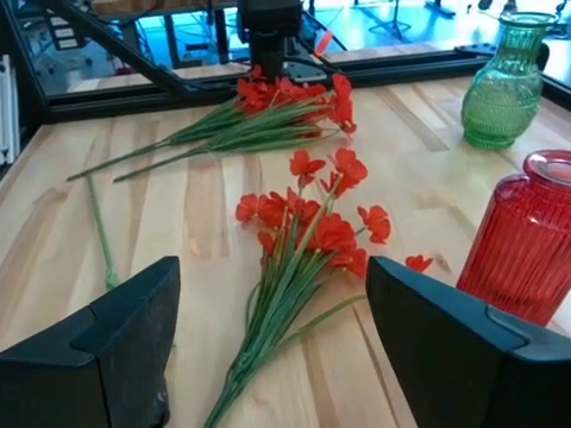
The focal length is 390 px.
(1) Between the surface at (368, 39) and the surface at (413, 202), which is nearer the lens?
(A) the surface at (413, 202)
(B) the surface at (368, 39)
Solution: (A)
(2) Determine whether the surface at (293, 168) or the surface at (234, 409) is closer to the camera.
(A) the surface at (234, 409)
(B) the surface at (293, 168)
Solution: (A)
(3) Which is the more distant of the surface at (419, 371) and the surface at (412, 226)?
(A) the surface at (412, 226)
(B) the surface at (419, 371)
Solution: (A)
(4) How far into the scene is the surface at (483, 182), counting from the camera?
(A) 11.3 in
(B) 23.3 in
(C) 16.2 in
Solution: (C)
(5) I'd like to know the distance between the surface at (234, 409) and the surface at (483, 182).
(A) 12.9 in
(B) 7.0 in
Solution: (A)
